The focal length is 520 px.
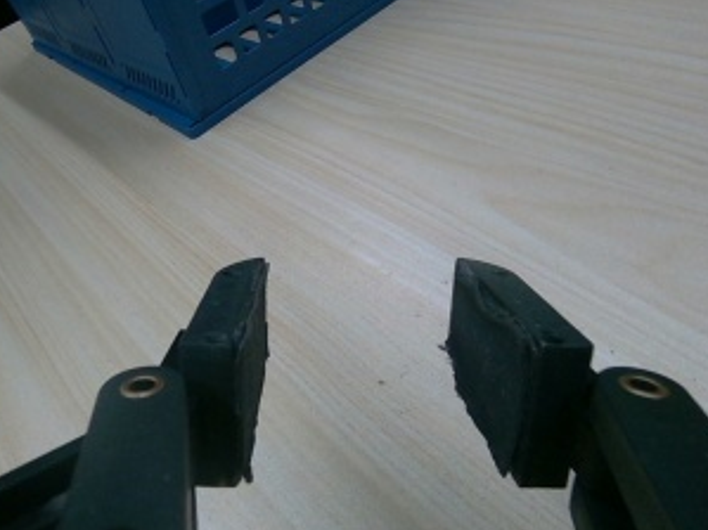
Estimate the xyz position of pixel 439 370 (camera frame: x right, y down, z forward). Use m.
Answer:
(0.026, 0.033, 0.164)

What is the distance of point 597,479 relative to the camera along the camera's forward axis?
0.222 feet

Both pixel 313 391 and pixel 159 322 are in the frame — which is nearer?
pixel 313 391

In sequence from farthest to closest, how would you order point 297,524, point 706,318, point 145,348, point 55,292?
point 55,292, point 145,348, point 706,318, point 297,524

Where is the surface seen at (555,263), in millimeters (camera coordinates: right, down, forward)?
(69, 0, 183)

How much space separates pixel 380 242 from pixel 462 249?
3.1 centimetres

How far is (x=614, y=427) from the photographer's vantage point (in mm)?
63

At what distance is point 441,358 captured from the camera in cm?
16.6

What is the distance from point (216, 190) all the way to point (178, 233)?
2.9cm

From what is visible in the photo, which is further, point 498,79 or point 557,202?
point 498,79

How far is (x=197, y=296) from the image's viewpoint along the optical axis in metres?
0.199

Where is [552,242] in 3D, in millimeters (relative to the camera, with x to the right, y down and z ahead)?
(70, -8, 189)

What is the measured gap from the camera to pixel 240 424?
73mm

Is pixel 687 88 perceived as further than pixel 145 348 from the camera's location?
Yes

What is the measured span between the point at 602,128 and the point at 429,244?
3.68 inches

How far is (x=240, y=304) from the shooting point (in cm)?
8.2

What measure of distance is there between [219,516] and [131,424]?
0.329 ft

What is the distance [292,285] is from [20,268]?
0.136m

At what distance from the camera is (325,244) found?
8.11 inches

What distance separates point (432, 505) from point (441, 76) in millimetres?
209

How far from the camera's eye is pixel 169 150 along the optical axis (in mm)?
270

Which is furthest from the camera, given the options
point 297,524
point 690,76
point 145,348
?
point 690,76

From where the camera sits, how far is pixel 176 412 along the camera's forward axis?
6.3 centimetres
